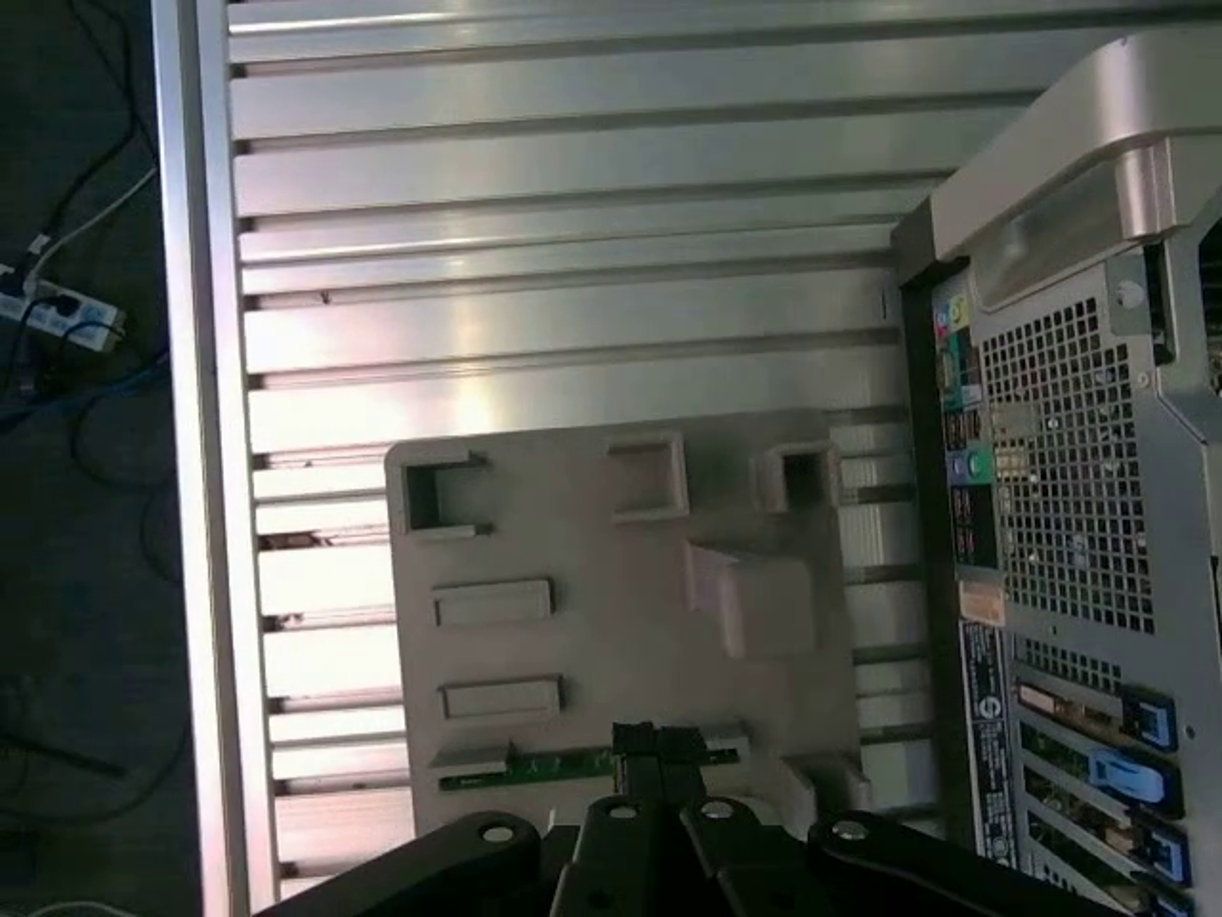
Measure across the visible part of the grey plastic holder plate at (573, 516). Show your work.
Real size ≈ 21.6 cm
Edge pixels: (400, 654), (848, 618)
Apparent size = √((848 - 400)² + (654 - 618)²) = 449 px
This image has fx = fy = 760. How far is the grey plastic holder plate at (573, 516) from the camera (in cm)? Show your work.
Distance = focal length × real size / apparent size = 760 × 21.6 / 449 = 36.6 cm
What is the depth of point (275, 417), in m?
0.371
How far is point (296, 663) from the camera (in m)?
0.367
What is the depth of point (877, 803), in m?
0.371
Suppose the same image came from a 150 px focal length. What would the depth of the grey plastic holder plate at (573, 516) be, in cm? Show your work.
Distance = focal length × real size / apparent size = 150 × 21.6 / 449 = 7.2 cm
